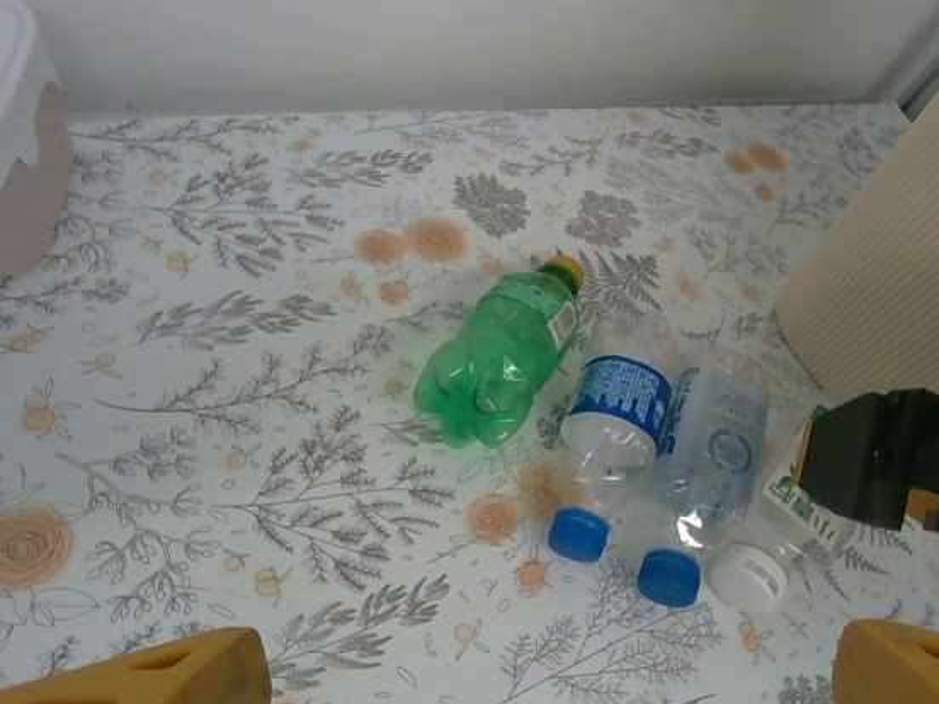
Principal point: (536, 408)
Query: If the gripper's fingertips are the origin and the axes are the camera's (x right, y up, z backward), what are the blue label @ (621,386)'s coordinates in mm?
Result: 46, 47, -286
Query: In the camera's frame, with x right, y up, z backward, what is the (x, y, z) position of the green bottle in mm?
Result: -30, 13, -343
